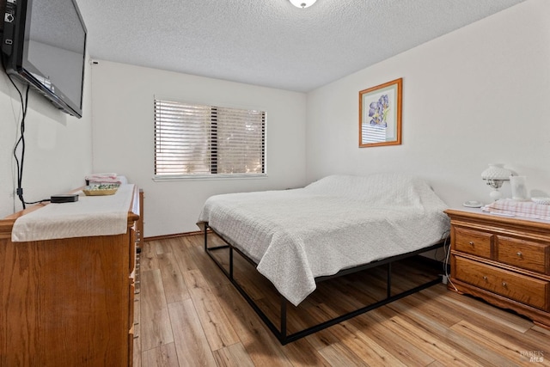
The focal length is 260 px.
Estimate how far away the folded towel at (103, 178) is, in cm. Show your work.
Endpoints: (84, 178), (126, 178)
Real size ≈ 42.1 cm
Size in the image = 126 − 84 = 42 px
Distance from the camera = focal length × real size ÷ size in the image = 260 × 42.1 ÷ 42 = 260.6 cm
